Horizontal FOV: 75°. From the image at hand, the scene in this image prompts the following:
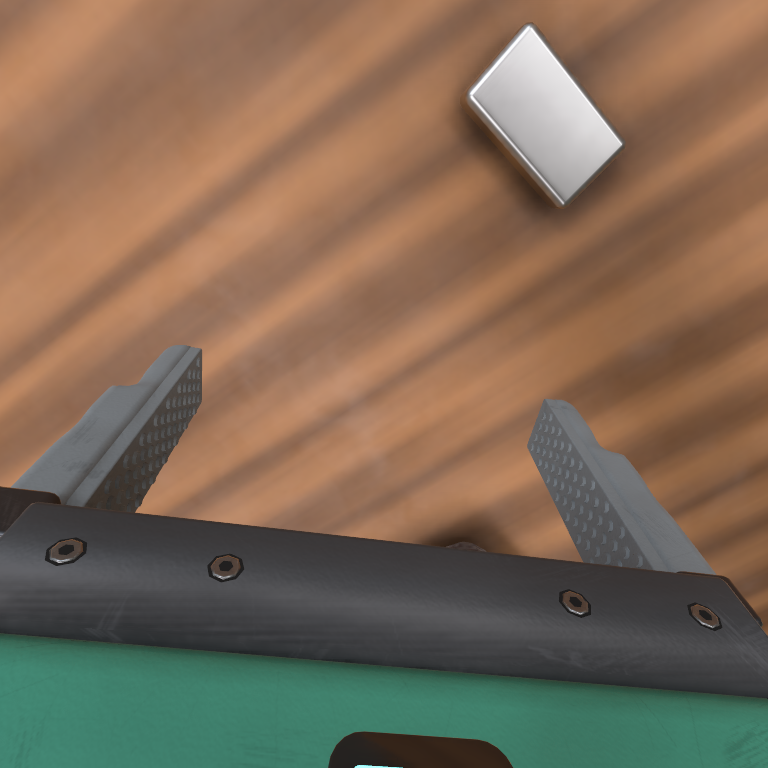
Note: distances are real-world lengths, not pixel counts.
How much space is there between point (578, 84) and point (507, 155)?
39 mm

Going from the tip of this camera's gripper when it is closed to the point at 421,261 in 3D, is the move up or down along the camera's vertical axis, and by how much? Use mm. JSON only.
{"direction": "up", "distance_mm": 69}

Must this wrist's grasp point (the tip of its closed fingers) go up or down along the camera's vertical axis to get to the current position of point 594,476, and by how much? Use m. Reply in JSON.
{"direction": "down", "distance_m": 0.019}

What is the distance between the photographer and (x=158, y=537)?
70mm

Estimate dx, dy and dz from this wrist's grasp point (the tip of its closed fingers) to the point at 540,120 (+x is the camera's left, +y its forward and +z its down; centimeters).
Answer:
(-7.2, 5.3, -12.1)

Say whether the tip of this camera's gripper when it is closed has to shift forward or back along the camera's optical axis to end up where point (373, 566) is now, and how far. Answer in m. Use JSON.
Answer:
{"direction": "back", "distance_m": 0.092}

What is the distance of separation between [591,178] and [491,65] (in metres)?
0.067

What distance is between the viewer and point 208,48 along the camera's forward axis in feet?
0.714

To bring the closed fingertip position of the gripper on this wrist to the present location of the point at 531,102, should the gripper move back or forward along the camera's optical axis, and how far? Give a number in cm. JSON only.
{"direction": "forward", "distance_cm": 5.0}

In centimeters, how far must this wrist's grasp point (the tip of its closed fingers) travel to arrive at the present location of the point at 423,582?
9.6

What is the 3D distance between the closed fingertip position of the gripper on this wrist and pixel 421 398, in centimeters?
12.5

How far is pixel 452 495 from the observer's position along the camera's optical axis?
0.314 m

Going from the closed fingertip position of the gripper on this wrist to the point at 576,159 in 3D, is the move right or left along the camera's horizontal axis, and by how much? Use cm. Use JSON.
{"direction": "right", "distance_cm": 9.0}

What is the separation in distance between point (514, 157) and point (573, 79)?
0.037 meters

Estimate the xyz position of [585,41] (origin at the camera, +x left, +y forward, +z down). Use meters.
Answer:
(-0.090, 0.222, -0.153)

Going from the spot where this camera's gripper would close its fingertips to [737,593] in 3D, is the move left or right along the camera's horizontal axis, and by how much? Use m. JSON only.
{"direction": "right", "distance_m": 0.072}

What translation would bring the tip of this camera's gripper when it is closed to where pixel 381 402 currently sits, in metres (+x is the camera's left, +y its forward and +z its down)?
(-0.002, 0.123, 0.005)

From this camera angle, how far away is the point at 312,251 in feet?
0.830

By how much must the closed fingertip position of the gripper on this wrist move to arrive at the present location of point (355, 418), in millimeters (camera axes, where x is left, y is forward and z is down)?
(13, 126, 15)

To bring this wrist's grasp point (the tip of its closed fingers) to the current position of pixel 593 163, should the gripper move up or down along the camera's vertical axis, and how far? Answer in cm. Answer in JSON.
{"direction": "up", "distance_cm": 10.5}
